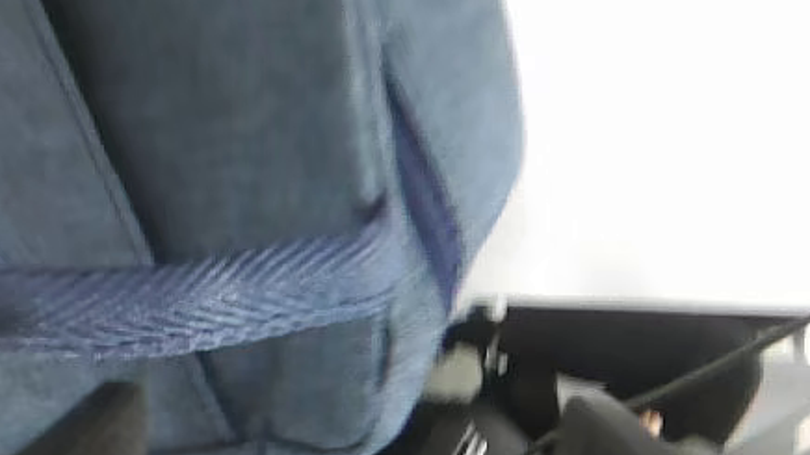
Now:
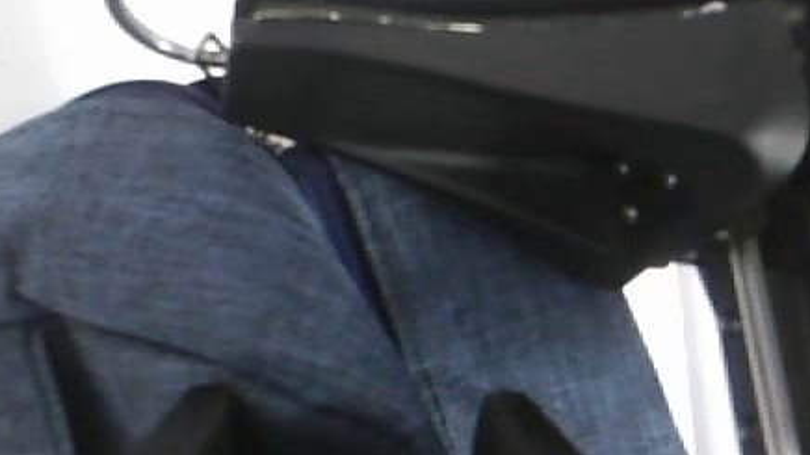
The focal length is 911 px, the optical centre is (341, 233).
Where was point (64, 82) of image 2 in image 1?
out of view
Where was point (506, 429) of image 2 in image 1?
on the gripper
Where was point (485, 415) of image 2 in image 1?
on the gripper
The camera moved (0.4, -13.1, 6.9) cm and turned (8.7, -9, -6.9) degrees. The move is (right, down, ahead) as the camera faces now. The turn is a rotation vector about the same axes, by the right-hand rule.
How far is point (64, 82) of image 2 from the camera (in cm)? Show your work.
In image 1: out of view, so can't triangulate
Depth: about 28.3 cm
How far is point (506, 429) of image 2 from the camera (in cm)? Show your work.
In image 1: it moves with the camera, so can't triangulate
Depth: about 10.5 cm
